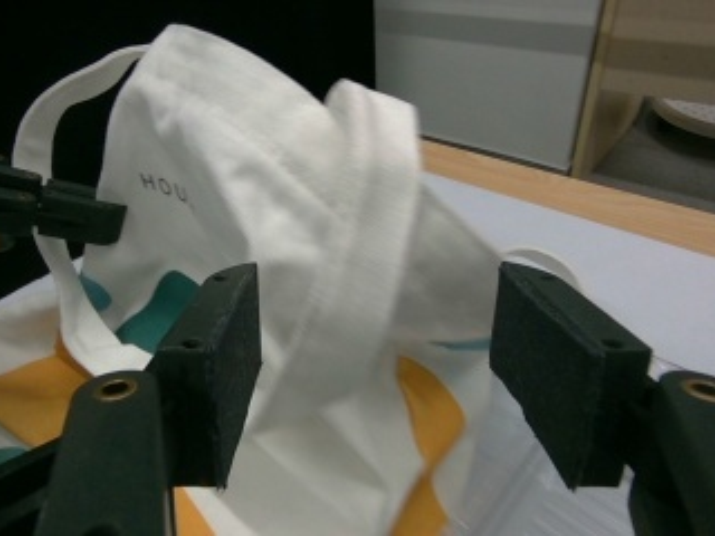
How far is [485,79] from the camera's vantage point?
59.08 inches

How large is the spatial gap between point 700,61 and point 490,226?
1.120 meters

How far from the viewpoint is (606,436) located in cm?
7.3

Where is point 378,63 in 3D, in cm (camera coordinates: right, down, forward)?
(7.3, -71.7, 170.1)

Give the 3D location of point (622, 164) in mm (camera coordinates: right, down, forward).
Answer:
(870, -343, 1629)

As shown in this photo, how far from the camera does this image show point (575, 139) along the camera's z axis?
145.0 cm

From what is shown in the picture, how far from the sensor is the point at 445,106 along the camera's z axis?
5.376 feet

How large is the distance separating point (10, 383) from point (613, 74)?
1467mm

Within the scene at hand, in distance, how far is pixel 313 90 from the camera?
157.0 cm

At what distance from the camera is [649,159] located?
163.5cm

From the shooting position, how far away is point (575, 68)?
133.3 centimetres

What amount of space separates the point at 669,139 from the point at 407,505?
6.242 feet

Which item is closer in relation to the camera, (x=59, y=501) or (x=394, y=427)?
(x=59, y=501)

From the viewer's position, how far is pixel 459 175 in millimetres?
536

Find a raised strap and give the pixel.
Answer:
(356, 224)

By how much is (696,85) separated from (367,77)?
2.845 feet

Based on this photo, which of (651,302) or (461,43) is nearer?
(651,302)

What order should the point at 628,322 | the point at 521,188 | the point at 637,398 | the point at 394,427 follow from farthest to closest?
1. the point at 521,188
2. the point at 628,322
3. the point at 394,427
4. the point at 637,398
